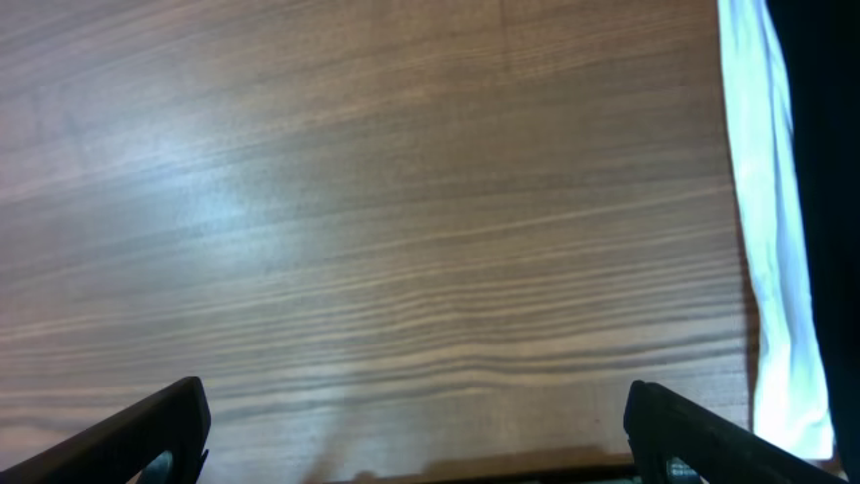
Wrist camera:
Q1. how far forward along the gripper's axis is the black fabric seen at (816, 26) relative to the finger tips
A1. 28.6 cm.

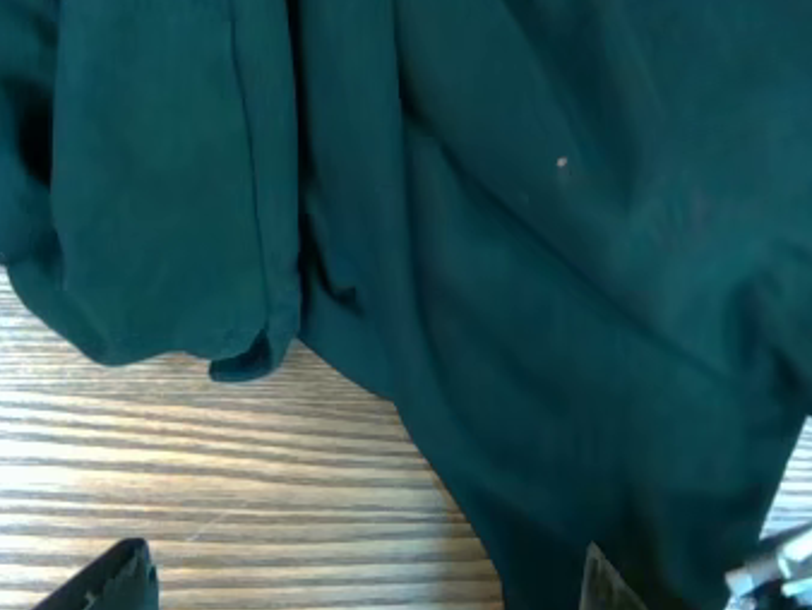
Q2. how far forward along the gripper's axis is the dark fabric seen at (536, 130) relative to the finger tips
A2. 15.6 cm.

